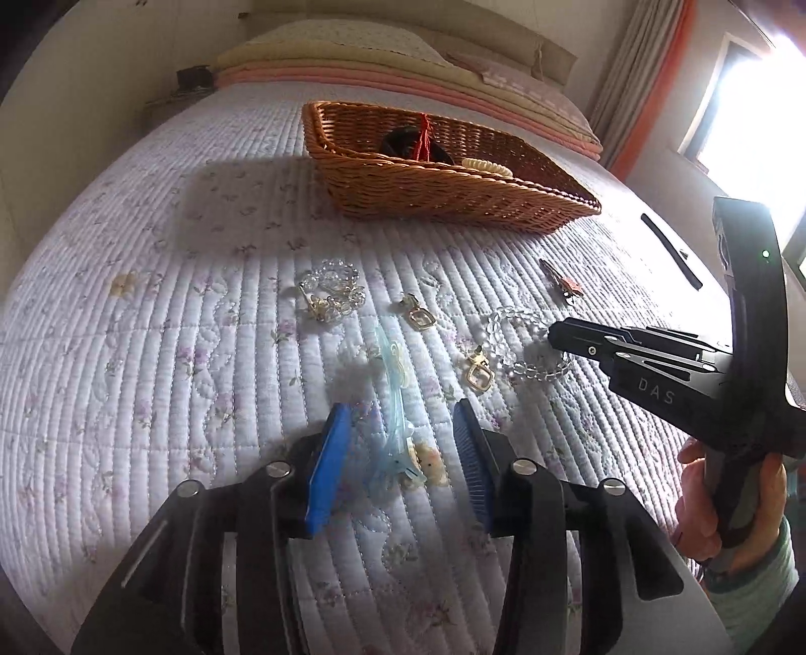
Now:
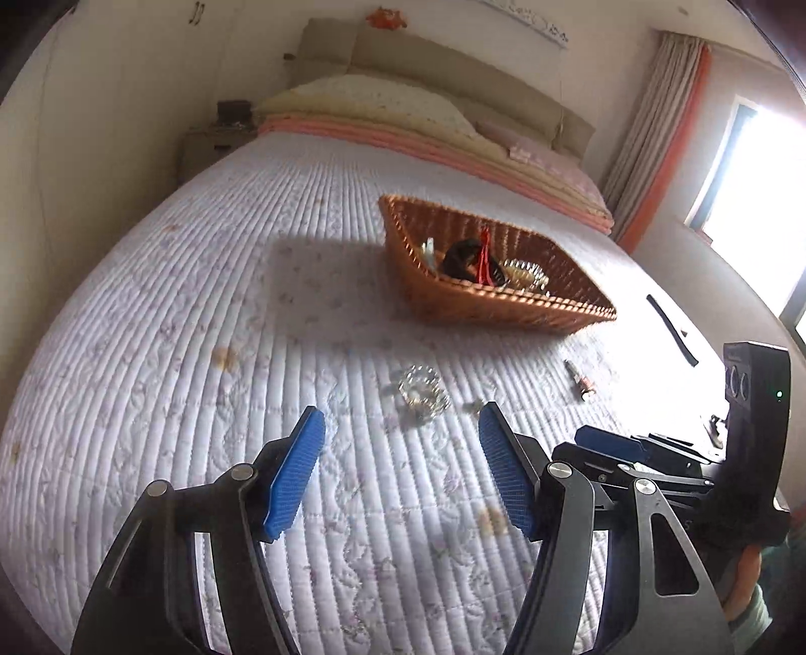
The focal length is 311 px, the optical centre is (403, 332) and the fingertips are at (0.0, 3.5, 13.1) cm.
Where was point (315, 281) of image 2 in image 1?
[231, 196]
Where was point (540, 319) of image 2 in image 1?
[502, 210]
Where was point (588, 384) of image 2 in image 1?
[572, 285]
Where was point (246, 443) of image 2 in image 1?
[124, 368]
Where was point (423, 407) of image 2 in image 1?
[327, 308]
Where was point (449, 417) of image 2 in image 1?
[367, 321]
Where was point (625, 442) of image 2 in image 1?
[618, 332]
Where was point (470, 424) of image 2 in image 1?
[396, 328]
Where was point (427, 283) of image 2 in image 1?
[344, 167]
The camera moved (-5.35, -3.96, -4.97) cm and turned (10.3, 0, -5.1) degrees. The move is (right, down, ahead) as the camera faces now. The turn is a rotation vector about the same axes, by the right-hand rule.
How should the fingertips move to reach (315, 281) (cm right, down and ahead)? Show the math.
In image 1: (231, 196)
Lens distortion: too large to triangulate
Depth ≈ 28.2 cm
Right of the camera ≈ -8.3 cm
Down from the camera ≈ -4.8 cm
Offset = (right, down, depth) - fingertips = (-8.3, -4.8, 28.2) - (0.0, 3.5, 13.1) = (-8.3, -8.3, 15.1) cm
Between the fingers? no
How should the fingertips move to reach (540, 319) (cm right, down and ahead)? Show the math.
In image 1: (502, 210)
Lens distortion: too large to triangulate
Depth ≈ 30.6 cm
Right of the camera ≈ 14.5 cm
Down from the camera ≈ -1.4 cm
Offset = (right, down, depth) - fingertips = (14.5, -1.4, 30.6) - (0.0, 3.5, 13.1) = (14.5, -4.9, 17.5) cm
Between the fingers? no
